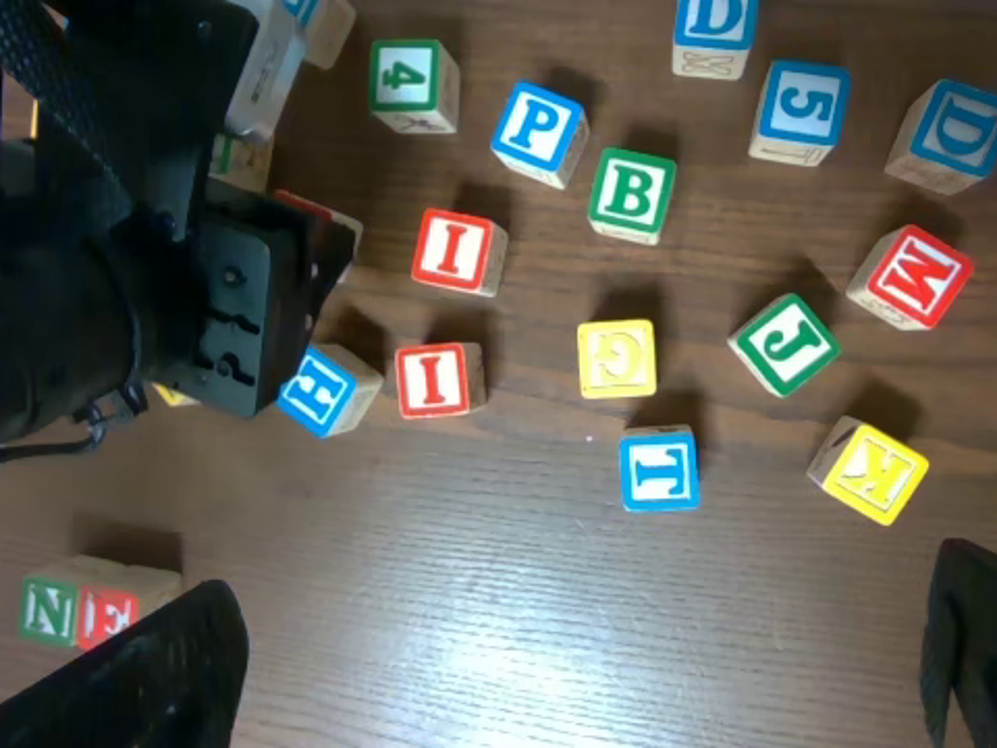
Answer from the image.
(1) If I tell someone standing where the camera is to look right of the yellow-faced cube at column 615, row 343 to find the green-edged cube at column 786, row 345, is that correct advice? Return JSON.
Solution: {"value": "yes"}
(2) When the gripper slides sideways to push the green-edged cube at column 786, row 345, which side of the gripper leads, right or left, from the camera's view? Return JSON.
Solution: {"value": "right"}
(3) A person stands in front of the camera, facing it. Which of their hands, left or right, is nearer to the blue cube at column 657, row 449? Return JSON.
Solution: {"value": "left"}
